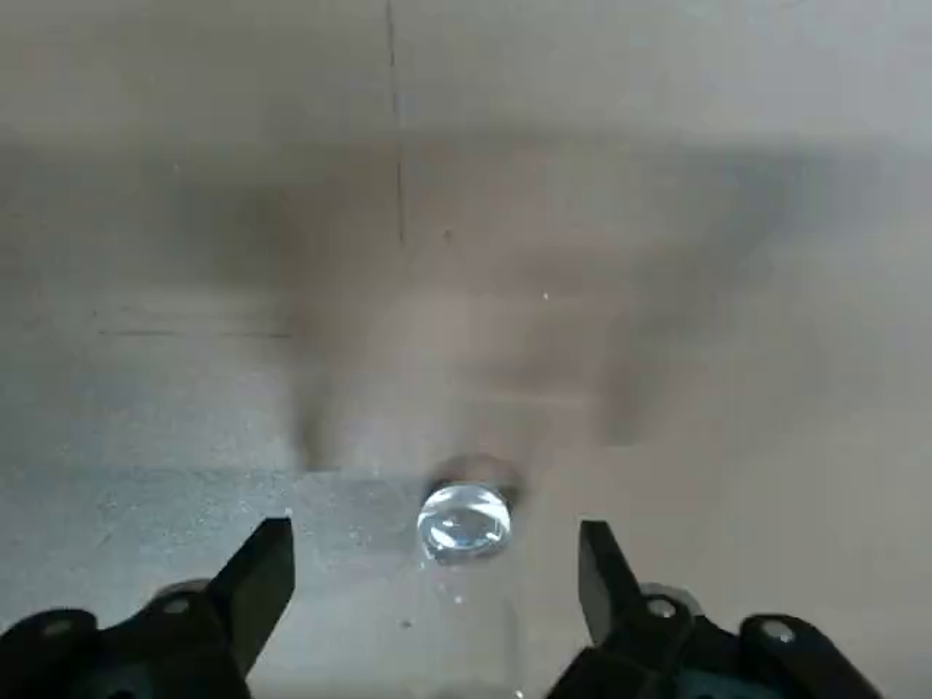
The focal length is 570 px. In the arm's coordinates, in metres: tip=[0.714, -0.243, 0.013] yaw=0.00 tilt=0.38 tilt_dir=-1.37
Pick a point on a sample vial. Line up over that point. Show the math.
Sample vial: pixel (462, 520)
Going straight down, the gripper lands at: (437, 511)
Offset right in the image ≈ 0.007 m
Offset up in the image ≈ -0.004 m
Image right, in the arm's axes = (cos(yaw), sin(yaw)) = (cos(0.00), sin(0.00)) = (1.000, 0.000)
Image up, in the arm's axes = (-sin(yaw), cos(yaw)) = (0.000, 1.000)
Move = offset right * image right + offset up * image up = 0.007 * (1.000, 0.000) + (-0.004) * (0.000, 1.000) = (0.007, -0.004) m
Goal = tip + move = (0.714, -0.243) + (0.007, -0.004) = (0.721, -0.247) m
Length of the move = sqrt(0.007^2 + (-0.004)^2) = 0.008 m
Lined up before the move (within 0.02 m)? 0.008 < 0.02, so yes
